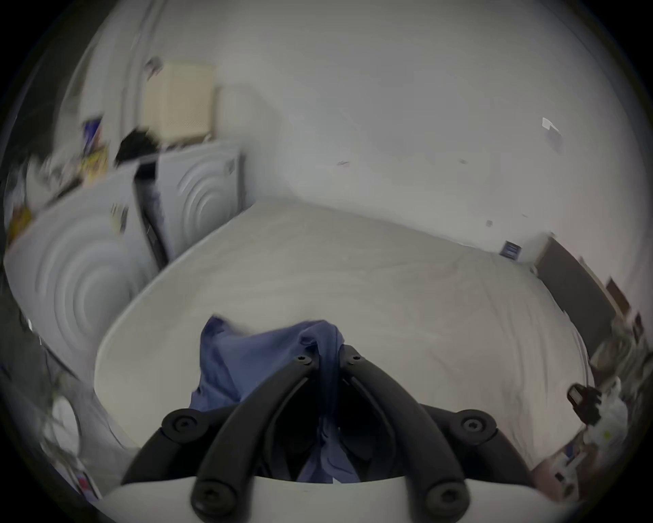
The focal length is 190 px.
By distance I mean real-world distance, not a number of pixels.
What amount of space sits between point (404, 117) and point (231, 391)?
1231mm

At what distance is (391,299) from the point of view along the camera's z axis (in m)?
0.539

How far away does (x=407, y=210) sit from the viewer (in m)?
1.039

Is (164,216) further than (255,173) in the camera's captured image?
No

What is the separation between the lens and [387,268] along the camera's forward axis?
66.0 cm

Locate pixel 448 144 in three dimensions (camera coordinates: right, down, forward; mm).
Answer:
(642, -625, 774)

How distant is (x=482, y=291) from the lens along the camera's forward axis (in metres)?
0.615

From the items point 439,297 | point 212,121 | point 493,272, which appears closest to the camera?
point 439,297

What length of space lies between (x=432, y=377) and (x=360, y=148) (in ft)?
3.413

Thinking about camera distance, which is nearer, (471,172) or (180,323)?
(180,323)

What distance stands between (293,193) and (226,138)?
0.621 m

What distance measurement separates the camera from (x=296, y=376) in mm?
77

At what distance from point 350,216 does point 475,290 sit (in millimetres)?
698

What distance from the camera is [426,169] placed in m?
0.885

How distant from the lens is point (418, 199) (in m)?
0.984

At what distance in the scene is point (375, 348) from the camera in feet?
1.343

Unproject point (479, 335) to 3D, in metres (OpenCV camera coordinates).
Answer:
(0.464, 0.223, 0.444)

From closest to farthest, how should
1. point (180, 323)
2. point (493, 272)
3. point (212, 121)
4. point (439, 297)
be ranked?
point (180, 323) → point (439, 297) → point (493, 272) → point (212, 121)

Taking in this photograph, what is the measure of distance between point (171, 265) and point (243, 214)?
1.465 ft

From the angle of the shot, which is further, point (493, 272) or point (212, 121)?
point (212, 121)

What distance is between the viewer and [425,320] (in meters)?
0.483

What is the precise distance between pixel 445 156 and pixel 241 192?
1293 mm

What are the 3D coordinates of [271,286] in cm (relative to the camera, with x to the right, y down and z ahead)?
(-15.4, 6.7, 52.5)
